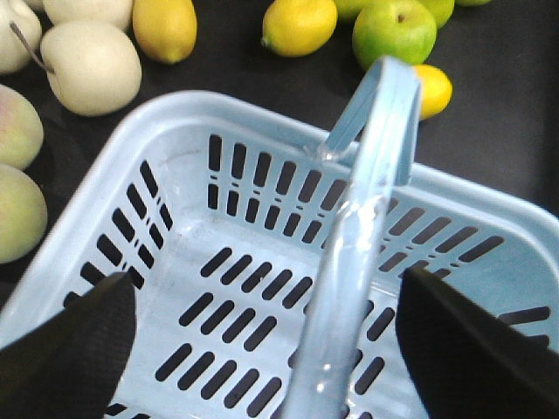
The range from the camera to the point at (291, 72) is 46 centimeters.
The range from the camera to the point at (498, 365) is 7 centimeters.
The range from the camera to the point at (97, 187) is 22 centimeters.
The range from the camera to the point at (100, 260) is 24 centimeters.
